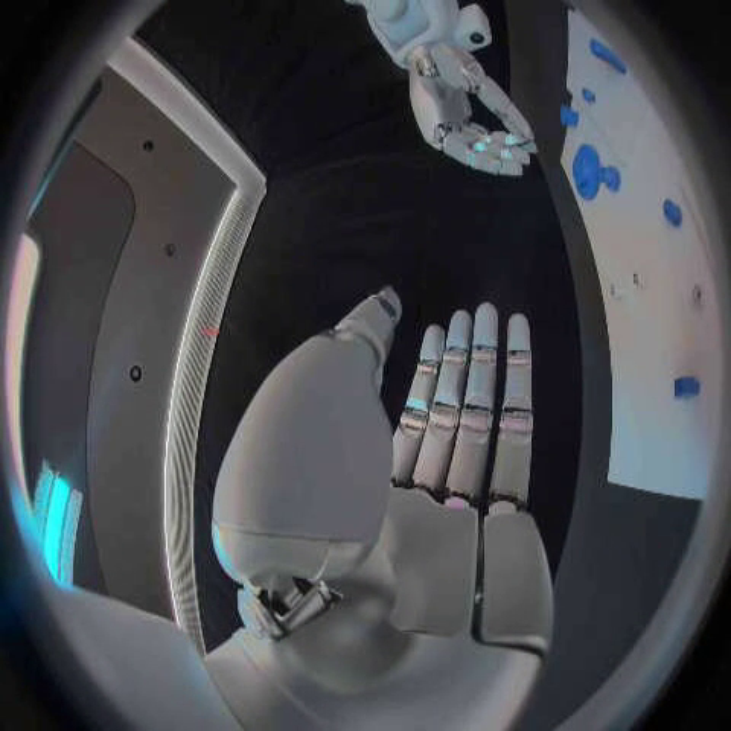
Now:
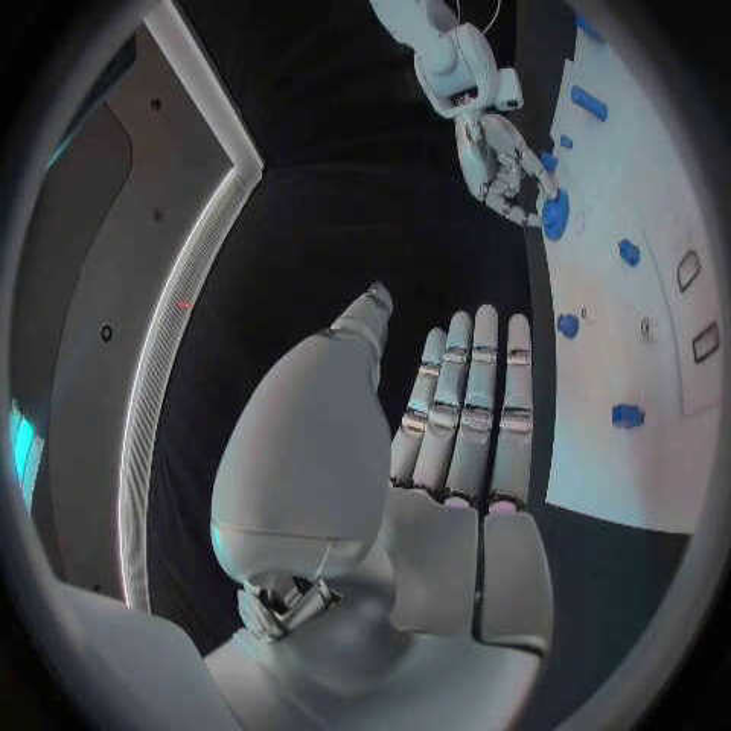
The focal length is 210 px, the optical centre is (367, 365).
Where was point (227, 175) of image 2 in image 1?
[232, 197]
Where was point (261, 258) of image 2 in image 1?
[278, 270]
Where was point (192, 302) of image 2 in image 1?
[217, 326]
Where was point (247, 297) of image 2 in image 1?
[269, 312]
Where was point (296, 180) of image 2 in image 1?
[301, 186]
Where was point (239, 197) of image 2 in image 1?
[247, 215]
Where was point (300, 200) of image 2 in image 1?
[308, 204]
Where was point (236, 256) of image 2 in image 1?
[253, 273]
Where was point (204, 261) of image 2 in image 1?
[222, 285]
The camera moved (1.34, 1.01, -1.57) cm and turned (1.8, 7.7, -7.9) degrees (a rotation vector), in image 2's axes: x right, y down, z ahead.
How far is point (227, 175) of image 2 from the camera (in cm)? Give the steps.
Same point in image 1: (232, 197)
Lens distortion: too large to triangulate
Depth ≈ 105.3 cm
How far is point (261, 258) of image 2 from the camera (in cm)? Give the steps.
Same point in image 1: (278, 270)
Lens distortion: too large to triangulate
Depth ≈ 93.9 cm
